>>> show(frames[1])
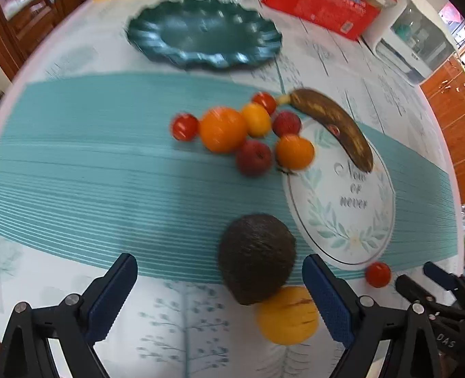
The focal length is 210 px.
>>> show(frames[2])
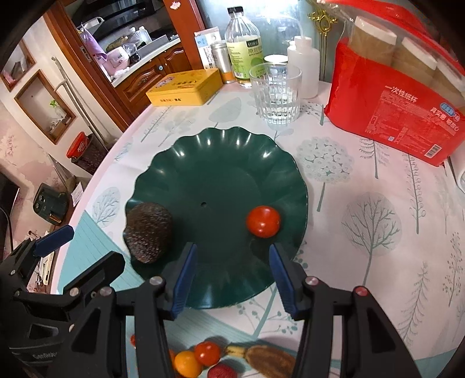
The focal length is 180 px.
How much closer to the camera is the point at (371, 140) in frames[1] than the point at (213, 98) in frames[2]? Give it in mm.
68 mm
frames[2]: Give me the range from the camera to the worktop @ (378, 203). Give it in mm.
178 mm
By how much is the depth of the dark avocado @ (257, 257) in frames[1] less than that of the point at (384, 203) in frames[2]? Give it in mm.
38 mm
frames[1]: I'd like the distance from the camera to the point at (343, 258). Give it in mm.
211 mm
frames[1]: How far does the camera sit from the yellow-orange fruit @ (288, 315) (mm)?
135 mm
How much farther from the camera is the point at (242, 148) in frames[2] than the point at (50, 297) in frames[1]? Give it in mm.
112 mm
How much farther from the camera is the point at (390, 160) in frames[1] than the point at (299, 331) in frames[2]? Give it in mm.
143 mm
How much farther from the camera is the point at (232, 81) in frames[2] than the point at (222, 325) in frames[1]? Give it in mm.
201 mm
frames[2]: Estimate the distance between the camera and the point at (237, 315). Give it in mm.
165 mm
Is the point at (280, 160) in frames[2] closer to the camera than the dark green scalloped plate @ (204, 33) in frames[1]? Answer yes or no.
Yes
